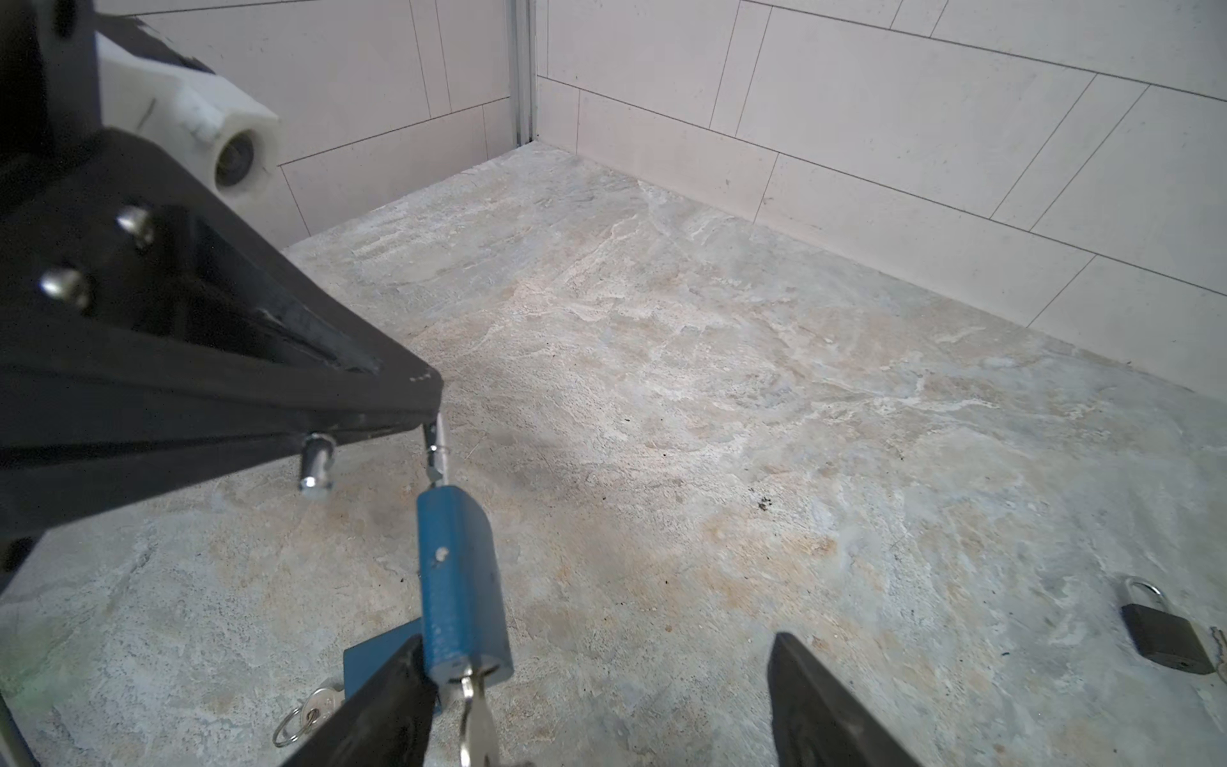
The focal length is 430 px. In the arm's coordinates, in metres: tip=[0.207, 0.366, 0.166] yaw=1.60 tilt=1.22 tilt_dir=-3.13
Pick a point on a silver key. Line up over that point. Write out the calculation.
Silver key: pixel (475, 716)
Spot straight below the gripper: (571, 761)
Offset right in the picture: about -0.021 m
Offset up in the picture: about -0.010 m (measured parallel to the ground, though from here the point appears above the landing spot)
Picture right, in the arm's axes = (cos(yaw), sin(yaw)) = (cos(1.60), sin(1.60)) = (-0.029, 1.000)
Picture up, in the arm's axes = (-sin(yaw), cos(yaw)) = (-1.000, -0.029)
Move = offset right * picture right + offset up * picture up = -0.021 * (-0.029, 1.000) + (-0.010) * (-1.000, -0.029) = (0.011, -0.021) m
New position = tip + move = (0.207, 0.366) + (0.011, -0.021) = (0.218, 0.345) m
Distance to move = sqrt(0.011^2 + (-0.021)^2) = 0.024 m
Already lined up (within 0.02 m)? 0.024 >= 0.02, so no
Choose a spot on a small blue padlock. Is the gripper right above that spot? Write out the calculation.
Small blue padlock: pixel (457, 583)
Spot straight below the gripper: (571, 761)
Offset right in the picture: about -0.027 m
Offset up in the picture: about 0.010 m
Picture right, in the arm's axes = (cos(yaw), sin(yaw)) = (cos(1.60), sin(1.60)) = (-0.029, 1.000)
Picture up, in the arm's axes = (-sin(yaw), cos(yaw)) = (-1.000, -0.029)
Move = offset right * picture right + offset up * picture up = -0.027 * (-0.029, 1.000) + 0.010 * (-1.000, -0.029) = (-0.009, -0.027) m
New position = tip + move = (0.207, 0.366) + (-0.009, -0.027) = (0.198, 0.339) m
Distance to move = sqrt((-0.009)^2 + (-0.027)^2) = 0.028 m
Lined up (within 0.02 m)? 0.028 >= 0.02, so no
